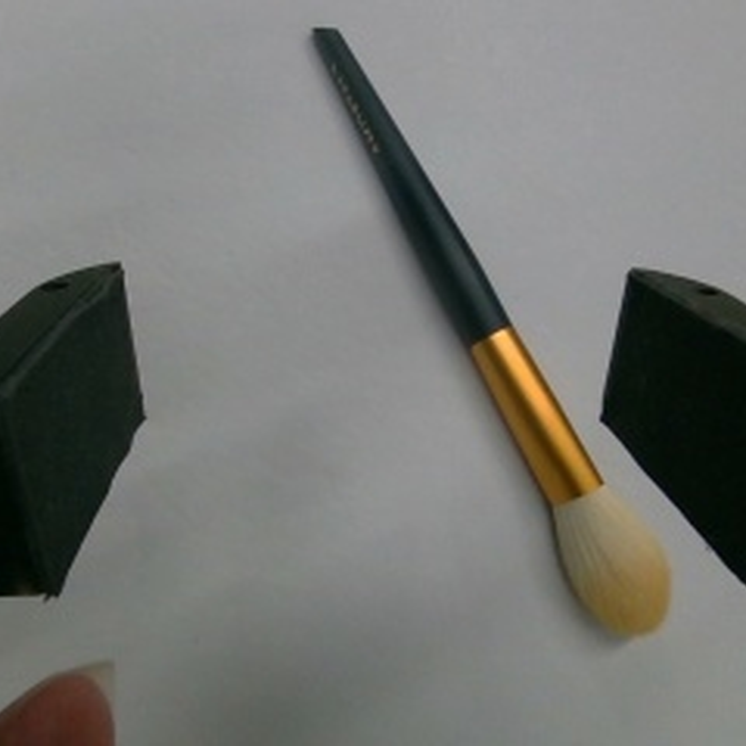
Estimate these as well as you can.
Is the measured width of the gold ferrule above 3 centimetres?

no

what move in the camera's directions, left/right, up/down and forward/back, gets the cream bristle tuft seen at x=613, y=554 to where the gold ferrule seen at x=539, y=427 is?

1.7 centimetres to the left, 3.1 centimetres up, 0.4 centimetres forward

